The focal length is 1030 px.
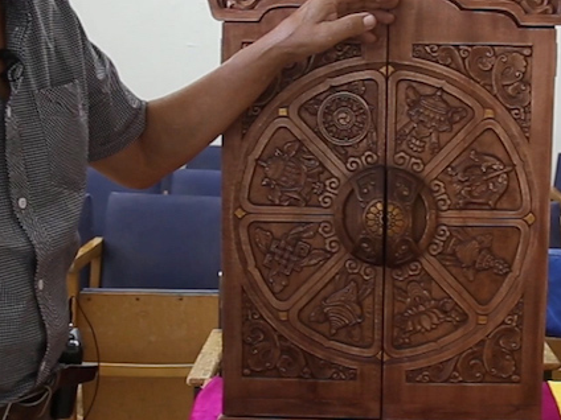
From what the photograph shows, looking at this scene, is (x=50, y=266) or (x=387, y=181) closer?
(x=50, y=266)

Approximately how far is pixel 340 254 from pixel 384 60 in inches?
11.8

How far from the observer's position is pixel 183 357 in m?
3.09

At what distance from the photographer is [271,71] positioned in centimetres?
150

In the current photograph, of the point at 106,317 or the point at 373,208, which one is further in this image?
the point at 106,317

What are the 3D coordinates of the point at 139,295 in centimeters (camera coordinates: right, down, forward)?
(-41, 25, 309)

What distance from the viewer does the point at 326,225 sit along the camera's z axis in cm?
156

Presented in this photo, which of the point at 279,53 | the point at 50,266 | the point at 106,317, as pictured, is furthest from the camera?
the point at 106,317

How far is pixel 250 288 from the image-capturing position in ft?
5.19

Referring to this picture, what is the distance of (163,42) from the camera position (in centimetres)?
578

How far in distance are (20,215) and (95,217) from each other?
9.25 feet

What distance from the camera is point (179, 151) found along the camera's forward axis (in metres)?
1.51

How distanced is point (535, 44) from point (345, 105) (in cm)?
29

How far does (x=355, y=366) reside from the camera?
5.17ft

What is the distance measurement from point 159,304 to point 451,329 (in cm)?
164

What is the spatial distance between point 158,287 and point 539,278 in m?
2.02

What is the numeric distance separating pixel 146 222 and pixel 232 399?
73.5 inches

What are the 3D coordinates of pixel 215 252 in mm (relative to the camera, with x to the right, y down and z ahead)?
(-208, 140, 3394)

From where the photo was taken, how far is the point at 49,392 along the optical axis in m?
1.25

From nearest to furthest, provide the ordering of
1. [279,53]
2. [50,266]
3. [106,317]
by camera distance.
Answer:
[50,266], [279,53], [106,317]

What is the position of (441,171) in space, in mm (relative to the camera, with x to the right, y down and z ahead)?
(242, -59, 1530)

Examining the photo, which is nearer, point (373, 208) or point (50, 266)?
point (50, 266)

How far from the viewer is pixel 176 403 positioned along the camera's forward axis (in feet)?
10.3
